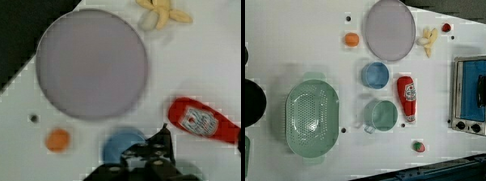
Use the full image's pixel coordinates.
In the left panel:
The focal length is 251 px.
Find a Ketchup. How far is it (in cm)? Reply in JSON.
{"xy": [202, 122], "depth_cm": 54.4}
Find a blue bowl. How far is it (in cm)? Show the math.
Pixel: (121, 144)
Opposite edges: (101, 160), (137, 129)
Size in the image = √((137 − 101)² + (160 − 129)²) = 48 px
Actual size ≈ 10.3 cm
Distance from the camera = focal length × actual size / size in the image = 251 × 10.3 / 48 = 53.9 cm
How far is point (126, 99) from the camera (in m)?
0.55
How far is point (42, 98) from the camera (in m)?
0.57
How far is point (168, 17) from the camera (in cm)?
57.6
